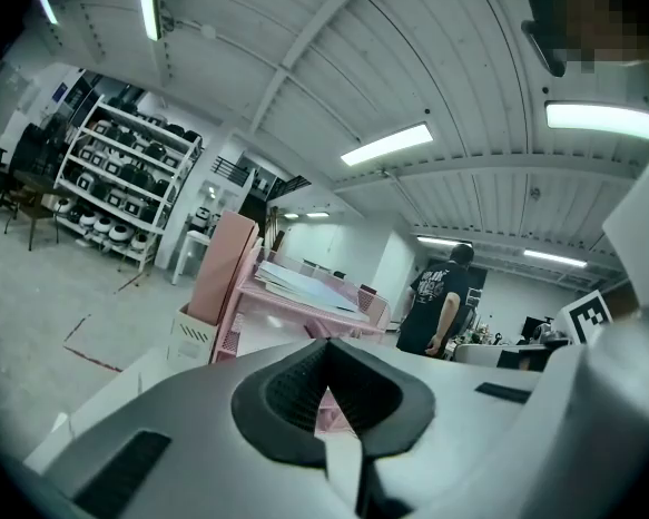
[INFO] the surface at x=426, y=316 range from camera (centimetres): 106.1
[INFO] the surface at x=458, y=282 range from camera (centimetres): 97.4
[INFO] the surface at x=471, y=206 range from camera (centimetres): 217.3
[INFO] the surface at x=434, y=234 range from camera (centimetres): 334.2
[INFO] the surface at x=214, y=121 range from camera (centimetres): 212.8
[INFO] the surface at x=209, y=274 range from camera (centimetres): 25.1
